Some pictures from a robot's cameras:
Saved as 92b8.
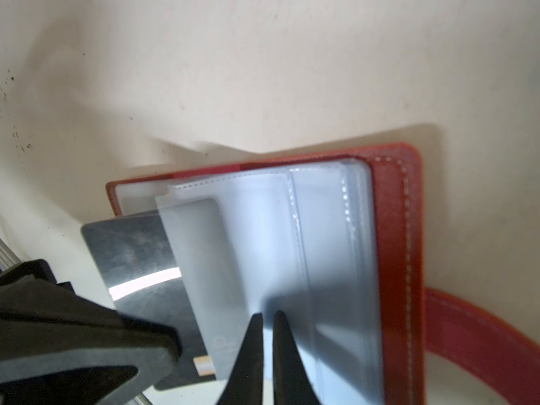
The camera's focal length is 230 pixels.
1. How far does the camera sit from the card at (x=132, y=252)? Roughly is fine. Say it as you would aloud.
ten centimetres
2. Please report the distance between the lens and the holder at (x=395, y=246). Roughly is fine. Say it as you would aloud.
seven centimetres
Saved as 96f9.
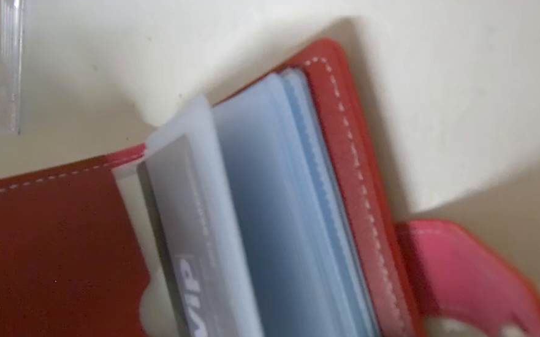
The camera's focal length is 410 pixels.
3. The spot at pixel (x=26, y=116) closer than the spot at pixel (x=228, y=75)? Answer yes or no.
no
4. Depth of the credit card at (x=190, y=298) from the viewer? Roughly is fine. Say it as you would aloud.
fourteen centimetres
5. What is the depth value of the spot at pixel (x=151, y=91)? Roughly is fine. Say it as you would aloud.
fourteen centimetres
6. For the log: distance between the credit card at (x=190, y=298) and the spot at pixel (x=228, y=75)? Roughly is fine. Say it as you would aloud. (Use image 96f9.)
seven centimetres
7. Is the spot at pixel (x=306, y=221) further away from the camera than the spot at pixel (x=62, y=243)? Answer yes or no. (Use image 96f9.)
no
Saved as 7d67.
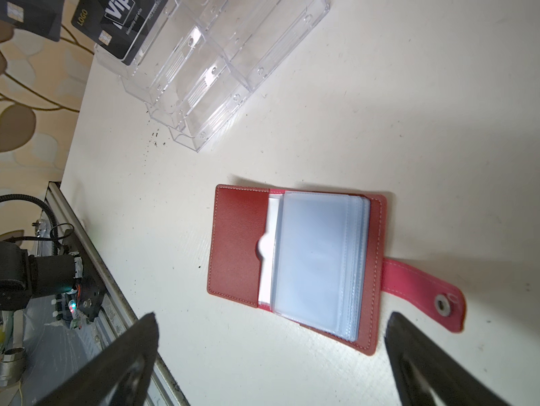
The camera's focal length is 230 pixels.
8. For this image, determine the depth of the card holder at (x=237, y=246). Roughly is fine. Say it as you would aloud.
twenty-one centimetres
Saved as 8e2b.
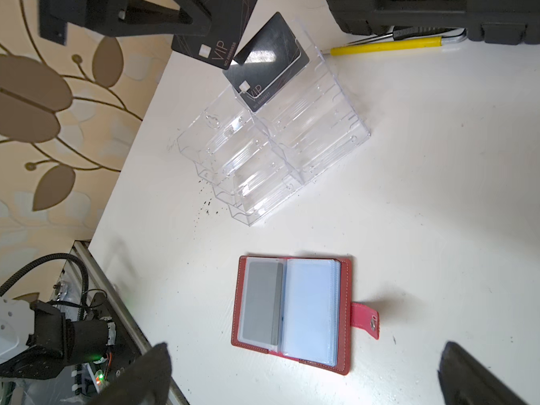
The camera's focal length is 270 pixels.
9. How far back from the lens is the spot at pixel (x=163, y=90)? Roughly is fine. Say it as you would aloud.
sixty-two centimetres
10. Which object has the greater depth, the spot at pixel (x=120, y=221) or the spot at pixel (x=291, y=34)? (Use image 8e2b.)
the spot at pixel (x=120, y=221)
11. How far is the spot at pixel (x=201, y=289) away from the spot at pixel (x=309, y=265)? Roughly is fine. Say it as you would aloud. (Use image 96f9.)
four centimetres
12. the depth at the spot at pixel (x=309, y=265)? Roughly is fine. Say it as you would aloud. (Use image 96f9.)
ten centimetres
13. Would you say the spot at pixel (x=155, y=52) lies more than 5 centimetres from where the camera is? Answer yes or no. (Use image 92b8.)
yes
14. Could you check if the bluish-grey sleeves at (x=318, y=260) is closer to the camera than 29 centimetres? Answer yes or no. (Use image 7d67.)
yes
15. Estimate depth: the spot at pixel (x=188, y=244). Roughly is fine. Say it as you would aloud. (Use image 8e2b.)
forty-four centimetres
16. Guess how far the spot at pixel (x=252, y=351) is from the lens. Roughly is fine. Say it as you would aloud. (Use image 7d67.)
twenty-one centimetres
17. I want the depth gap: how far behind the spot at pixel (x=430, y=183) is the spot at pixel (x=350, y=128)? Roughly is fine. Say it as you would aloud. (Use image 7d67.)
three centimetres
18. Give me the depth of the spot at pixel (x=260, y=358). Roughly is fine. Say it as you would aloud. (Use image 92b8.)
seven centimetres
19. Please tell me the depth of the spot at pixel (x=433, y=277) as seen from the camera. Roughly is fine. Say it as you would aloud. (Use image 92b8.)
seven centimetres
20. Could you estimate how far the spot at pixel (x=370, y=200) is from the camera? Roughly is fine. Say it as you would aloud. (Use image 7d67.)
sixteen centimetres
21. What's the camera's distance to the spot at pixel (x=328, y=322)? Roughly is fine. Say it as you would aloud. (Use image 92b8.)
nine centimetres
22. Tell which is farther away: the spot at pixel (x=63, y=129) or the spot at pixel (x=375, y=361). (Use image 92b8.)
the spot at pixel (x=63, y=129)
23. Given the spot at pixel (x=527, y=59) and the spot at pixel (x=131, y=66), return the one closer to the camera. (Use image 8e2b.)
the spot at pixel (x=527, y=59)
